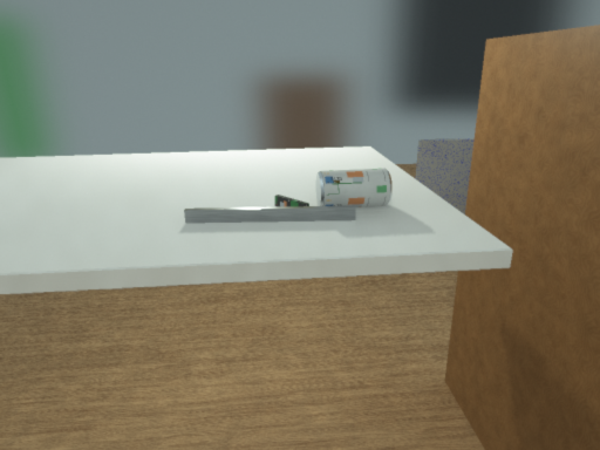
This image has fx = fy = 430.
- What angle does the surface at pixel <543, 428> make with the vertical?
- 0°
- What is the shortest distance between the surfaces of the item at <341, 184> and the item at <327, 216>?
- 27mm
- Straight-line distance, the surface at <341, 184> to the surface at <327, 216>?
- 64mm
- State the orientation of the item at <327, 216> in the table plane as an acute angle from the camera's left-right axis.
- 0°
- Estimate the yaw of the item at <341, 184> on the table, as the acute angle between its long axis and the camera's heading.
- 84°
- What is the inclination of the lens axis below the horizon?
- 20°
